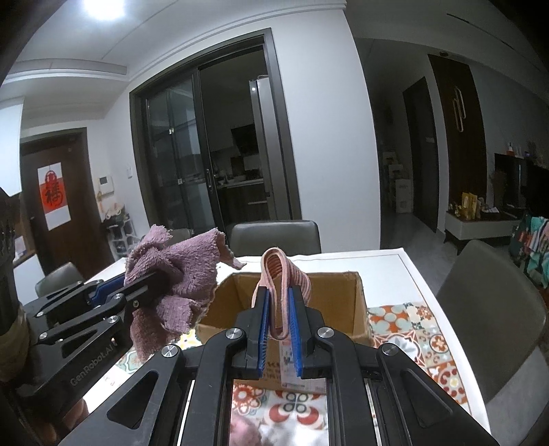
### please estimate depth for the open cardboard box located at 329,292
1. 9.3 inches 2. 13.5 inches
2. 13.5 inches

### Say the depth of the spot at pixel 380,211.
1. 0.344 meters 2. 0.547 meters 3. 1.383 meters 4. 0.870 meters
3. 1.383 meters

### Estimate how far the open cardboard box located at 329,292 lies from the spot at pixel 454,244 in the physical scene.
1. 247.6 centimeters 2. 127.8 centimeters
1. 247.6 centimeters

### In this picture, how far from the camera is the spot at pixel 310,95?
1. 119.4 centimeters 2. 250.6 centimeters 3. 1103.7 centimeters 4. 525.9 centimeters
1. 119.4 centimeters

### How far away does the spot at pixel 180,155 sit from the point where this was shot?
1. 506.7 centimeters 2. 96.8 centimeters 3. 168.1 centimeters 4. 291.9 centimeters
3. 168.1 centimeters

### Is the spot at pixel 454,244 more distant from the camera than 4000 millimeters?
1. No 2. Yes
1. No

